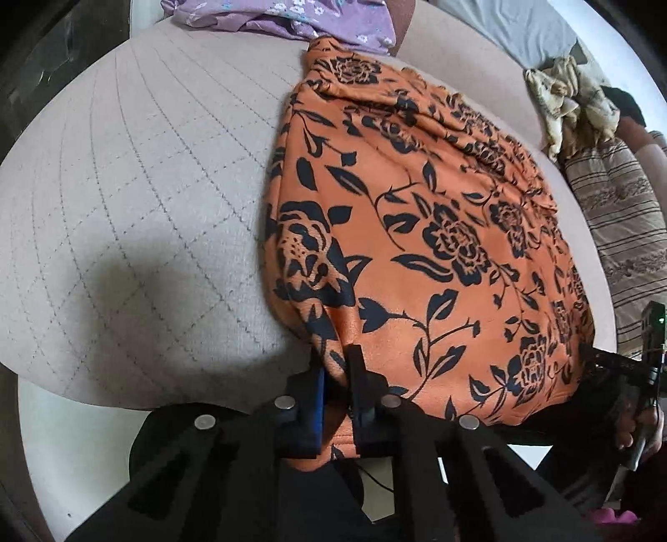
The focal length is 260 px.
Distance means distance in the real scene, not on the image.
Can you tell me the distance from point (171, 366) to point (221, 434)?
64 millimetres

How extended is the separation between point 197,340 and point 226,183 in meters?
0.095

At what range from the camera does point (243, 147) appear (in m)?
0.154

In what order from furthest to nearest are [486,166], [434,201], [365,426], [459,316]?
1. [486,166]
2. [434,201]
3. [459,316]
4. [365,426]

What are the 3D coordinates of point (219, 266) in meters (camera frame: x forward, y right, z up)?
(0.124, -0.059, 0.010)

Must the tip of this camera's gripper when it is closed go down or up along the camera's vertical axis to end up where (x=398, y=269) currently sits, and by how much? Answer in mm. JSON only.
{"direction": "up", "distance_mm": 45}

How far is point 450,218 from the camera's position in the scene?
188 mm

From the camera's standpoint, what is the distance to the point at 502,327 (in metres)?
0.166

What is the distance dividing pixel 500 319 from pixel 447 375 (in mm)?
74

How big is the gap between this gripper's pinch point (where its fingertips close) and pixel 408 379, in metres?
0.046

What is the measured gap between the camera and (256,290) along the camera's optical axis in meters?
0.128

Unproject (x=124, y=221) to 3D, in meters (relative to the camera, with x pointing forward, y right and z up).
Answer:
(0.110, -0.122, 0.038)

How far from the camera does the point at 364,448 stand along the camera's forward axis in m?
0.064

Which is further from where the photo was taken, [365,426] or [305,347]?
[305,347]

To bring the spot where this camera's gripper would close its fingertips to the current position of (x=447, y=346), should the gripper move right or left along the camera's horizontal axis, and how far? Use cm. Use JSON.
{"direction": "right", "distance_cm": 7.2}

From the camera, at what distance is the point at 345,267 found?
0.125m

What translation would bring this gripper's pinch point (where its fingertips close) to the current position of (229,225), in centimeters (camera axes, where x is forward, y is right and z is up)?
(0.1, -5.7, 6.9)

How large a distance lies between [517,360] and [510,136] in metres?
0.410

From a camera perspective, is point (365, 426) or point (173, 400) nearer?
point (365, 426)

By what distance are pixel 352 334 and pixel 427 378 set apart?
0.059 meters

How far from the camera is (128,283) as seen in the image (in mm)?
105

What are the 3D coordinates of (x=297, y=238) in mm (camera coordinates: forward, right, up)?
(122, -17, 23)

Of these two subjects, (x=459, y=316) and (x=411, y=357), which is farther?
(x=459, y=316)

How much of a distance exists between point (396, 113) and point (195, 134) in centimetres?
21.2

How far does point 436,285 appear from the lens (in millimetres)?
156

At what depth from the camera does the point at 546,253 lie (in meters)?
0.244

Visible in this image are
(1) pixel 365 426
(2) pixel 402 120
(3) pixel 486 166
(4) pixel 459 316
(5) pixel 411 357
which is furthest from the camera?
(3) pixel 486 166
